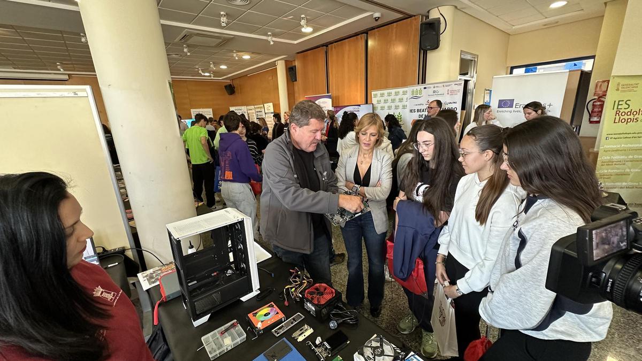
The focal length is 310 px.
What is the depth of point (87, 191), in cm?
197.4
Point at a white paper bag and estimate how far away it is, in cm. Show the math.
Location: (444, 323)
Edges: (437, 283), (449, 355)
Span in pixels = √((449 - 437)² + (355 - 283)²) = 73 px
True span ≈ 37.1 cm
Depth = focal length · true span / span in pixels = 310 · 37.1 / 73 = 157.5 cm
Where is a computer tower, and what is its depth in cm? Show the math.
Location: (214, 261)
Edges: (204, 321), (218, 210)
Span in pixels = √((218 - 204)² + (321 - 210)²) = 112 px
True span ≈ 45.7 cm
Depth = focal length · true span / span in pixels = 310 · 45.7 / 112 = 126.5 cm
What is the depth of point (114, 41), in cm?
182.2
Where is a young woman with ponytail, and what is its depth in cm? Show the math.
Location: (476, 229)
Edges: (459, 354), (491, 124)
Span in pixels = √((491 - 459)² + (354 - 124)²) = 232 px
True span ≈ 107.7 cm
Depth = focal length · true span / span in pixels = 310 · 107.7 / 232 = 143.9 cm
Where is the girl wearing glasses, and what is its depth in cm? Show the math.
Location: (533, 243)
Edges: (539, 358), (548, 117)
Span in pixels = √((548 - 539)² + (358 - 117)²) = 241 px
True span ≈ 80.2 cm
Depth = focal length · true span / span in pixels = 310 · 80.2 / 241 = 103.2 cm
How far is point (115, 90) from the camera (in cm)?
187.0
